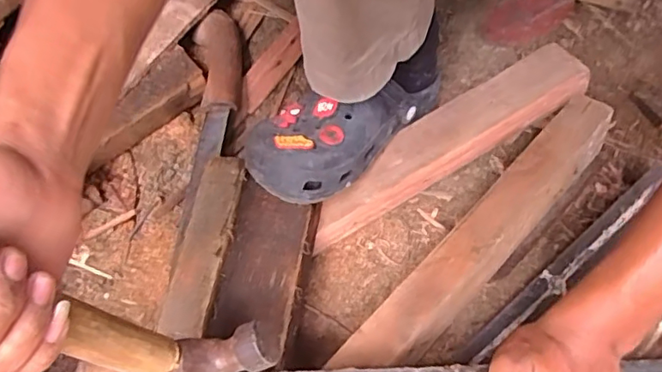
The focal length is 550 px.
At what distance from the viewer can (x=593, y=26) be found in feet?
2.136

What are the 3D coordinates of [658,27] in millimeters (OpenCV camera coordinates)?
(386, -187, 645)

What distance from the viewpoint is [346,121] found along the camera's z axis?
1.579ft

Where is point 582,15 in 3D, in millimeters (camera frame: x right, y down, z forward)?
(302, -205, 657)

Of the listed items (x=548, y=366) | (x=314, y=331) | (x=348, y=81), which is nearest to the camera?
(x=548, y=366)

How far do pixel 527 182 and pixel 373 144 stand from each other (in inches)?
5.56

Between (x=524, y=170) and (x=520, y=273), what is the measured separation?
0.101 metres

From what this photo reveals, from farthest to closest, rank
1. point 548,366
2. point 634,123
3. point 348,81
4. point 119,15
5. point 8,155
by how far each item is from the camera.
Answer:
point 634,123 > point 348,81 > point 548,366 > point 119,15 > point 8,155

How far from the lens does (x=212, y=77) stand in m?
0.590

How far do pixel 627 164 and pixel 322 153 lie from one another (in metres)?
0.351

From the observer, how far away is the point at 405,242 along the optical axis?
0.537m

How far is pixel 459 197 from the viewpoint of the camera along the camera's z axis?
55.4 centimetres

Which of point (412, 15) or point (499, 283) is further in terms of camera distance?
point (499, 283)

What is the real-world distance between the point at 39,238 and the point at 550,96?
471mm

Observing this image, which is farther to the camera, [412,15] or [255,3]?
[255,3]

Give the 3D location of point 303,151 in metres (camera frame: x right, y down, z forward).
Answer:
(-0.022, -0.029, 0.453)

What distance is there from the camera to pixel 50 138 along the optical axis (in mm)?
265

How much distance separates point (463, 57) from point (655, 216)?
35.5 cm

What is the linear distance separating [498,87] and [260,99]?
259 millimetres

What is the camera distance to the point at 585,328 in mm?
345

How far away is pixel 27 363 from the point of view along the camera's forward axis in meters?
0.241

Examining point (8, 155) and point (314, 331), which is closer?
point (8, 155)

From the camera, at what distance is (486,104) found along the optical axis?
1.805 ft
